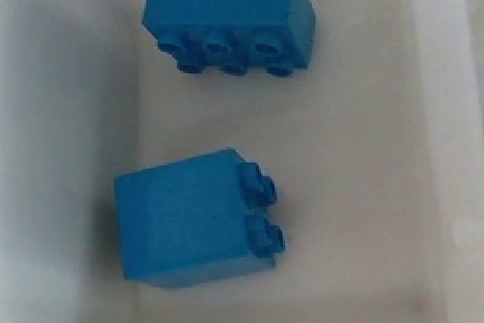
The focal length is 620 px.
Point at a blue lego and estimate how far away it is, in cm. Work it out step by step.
Location: (230, 16)
Endpoints: (143, 21), (315, 21)
Apparent span = 315 - 143 = 172 px
True span ≈ 5.6 cm
Distance = focal length * true span / apparent span = 620 * 5.6 / 172 = 20.2 cm
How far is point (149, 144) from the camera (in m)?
0.223
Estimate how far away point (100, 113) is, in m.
0.204
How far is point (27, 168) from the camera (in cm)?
16.7
